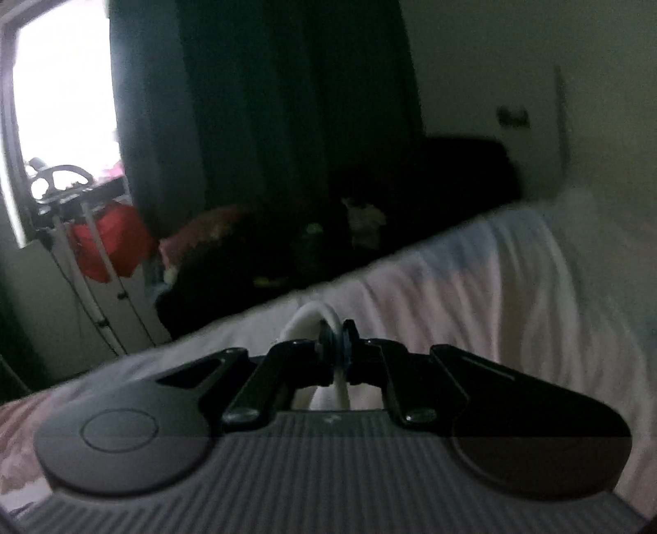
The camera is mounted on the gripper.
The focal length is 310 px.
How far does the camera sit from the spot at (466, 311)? 0.463 metres
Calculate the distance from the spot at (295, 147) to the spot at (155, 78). 0.761 metres
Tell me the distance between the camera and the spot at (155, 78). 1.001 metres
